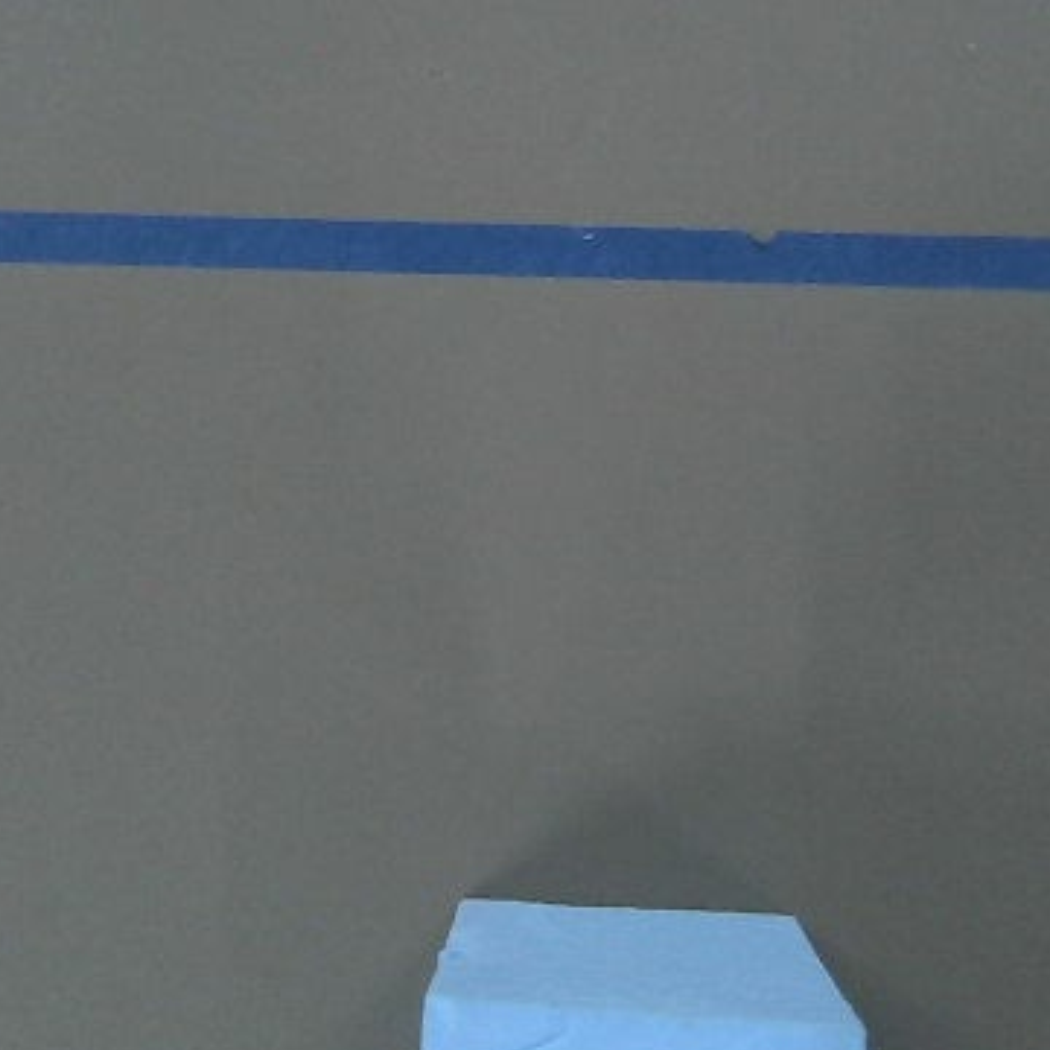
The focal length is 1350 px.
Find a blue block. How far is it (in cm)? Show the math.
Position in the image: (576, 1022)
Endpoints: (424, 1020), (856, 1020)
Apparent span = 856 − 424 = 432 px
True span ≈ 5.8 cm
Distance from the camera = focal length × true span ÷ apparent span = 1350 × 5.8 ÷ 432 = 18.1 cm
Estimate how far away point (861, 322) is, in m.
0.247
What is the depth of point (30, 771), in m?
0.248
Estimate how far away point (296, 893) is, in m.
0.244
